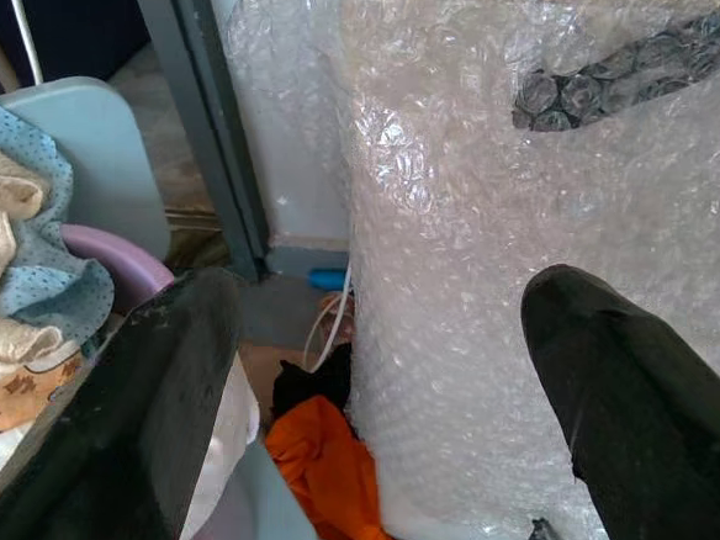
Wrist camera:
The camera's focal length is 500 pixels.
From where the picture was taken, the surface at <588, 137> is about 0.14 m away.
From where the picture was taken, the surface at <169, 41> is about 0.67 m away.
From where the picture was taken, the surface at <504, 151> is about 0.15 m away.
